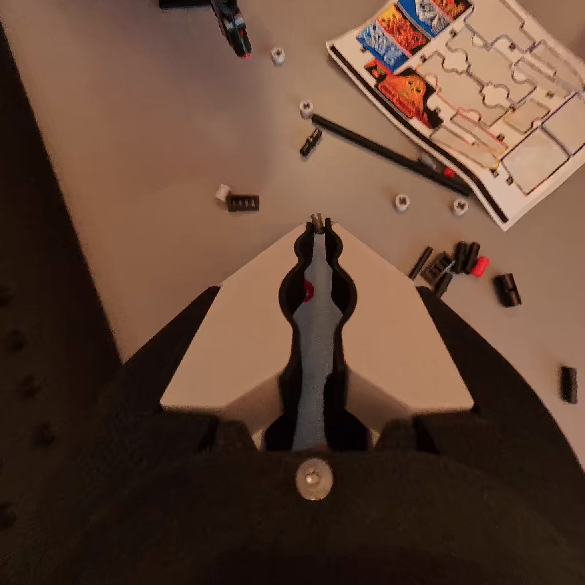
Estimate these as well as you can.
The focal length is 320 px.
need distance the black axle at pixel [387, 155] to the surface at [421, 202]
(Unit: cm) Digits only. -> 3.1
For the log: distance between the surface at [410, 211] and the surface at [43, 241] (cm)? Digits only. -> 18.4
depth from camera for the surface at [30, 111]
(Unit: cm) Digits only. -> 18.6
Any idea how far the surface at [26, 520] is from the surface at [30, 111] (cm)? Digits only. -> 20.1
How far into the scene is the black axle at pixel [387, 155], counting from the camera (cm)? Digits only. -> 16.2
distance camera the surface at [421, 202]
(Unit: cm) Digits only. -> 16.2
